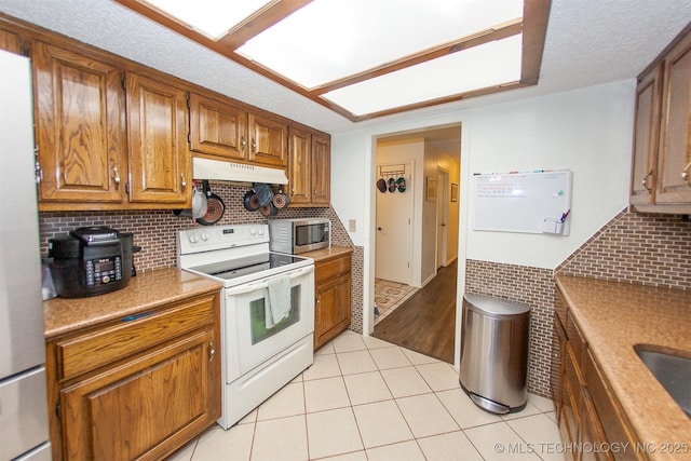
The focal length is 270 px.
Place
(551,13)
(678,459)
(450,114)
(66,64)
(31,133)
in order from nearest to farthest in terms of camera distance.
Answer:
1. (678,459)
2. (31,133)
3. (551,13)
4. (66,64)
5. (450,114)

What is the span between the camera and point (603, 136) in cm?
170

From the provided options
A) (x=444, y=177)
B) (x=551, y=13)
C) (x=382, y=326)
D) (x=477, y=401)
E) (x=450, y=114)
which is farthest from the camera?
(x=444, y=177)

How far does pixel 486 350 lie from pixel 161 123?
2.49 meters

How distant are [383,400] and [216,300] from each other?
52.4 inches

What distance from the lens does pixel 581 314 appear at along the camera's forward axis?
121cm

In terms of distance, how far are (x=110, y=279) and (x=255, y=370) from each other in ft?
3.25

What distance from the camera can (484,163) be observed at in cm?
209

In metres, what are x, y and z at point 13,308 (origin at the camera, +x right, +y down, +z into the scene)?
(-1.07, 0.25, 0.88)

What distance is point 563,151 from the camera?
181 cm

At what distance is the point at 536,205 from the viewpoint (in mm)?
1904

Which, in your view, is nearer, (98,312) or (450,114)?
(98,312)

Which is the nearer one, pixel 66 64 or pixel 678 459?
pixel 678 459

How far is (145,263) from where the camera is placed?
70.6 inches

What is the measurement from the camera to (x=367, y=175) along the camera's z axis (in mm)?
2717

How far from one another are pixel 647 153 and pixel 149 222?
116 inches

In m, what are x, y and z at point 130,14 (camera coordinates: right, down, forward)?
(-0.86, -0.86, 1.08)

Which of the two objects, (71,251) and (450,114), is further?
(450,114)

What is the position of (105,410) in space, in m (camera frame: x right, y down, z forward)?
(-1.03, 0.77, 1.16)

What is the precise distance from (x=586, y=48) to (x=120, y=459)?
287 cm

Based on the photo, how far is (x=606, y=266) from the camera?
1.72m

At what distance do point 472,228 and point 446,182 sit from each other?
370 cm

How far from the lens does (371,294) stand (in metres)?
2.83
